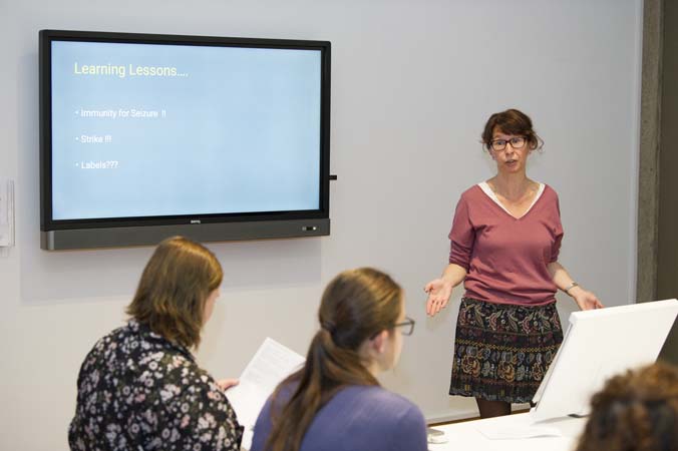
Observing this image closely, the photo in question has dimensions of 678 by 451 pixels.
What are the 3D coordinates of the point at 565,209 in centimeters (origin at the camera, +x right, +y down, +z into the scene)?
(128, -9, 524)

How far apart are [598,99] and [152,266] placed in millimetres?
3641

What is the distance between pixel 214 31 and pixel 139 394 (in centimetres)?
248

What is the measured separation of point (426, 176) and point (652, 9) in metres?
1.71

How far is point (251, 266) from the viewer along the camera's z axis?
4.48m

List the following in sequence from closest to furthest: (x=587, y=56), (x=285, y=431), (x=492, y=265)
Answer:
(x=285, y=431) → (x=492, y=265) → (x=587, y=56)

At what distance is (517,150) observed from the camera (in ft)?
11.5

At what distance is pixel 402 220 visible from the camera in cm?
479

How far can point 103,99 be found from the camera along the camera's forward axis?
398 cm

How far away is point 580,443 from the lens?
1151 mm

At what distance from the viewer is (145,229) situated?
4086mm

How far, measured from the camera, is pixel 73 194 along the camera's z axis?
3.96 m

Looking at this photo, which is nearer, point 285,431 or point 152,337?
point 285,431

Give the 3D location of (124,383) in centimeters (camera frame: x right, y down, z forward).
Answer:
(-51, 37, 219)

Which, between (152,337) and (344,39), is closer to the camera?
(152,337)

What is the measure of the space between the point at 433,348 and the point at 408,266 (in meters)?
0.49

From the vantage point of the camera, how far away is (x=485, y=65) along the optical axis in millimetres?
4945

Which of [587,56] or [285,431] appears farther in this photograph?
[587,56]

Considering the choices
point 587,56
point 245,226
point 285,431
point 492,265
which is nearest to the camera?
point 285,431

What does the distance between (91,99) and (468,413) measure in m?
2.63

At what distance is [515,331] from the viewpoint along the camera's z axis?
352cm

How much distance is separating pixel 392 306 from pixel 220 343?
8.53 feet

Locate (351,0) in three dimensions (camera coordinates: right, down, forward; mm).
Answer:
(62, -1116, 4586)
